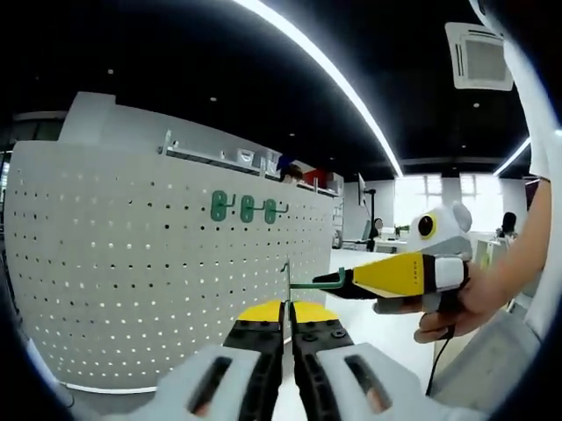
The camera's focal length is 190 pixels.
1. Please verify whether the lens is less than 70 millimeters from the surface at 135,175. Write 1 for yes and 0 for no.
0
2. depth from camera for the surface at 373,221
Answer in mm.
Approximately 2077 millimeters
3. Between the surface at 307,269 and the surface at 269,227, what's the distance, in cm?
Approximately 16.7 centimeters
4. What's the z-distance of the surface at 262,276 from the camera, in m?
Approximately 0.323 meters
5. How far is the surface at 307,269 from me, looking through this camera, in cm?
Approximately 43.0 centimeters
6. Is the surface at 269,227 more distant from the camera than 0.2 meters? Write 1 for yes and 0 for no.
1
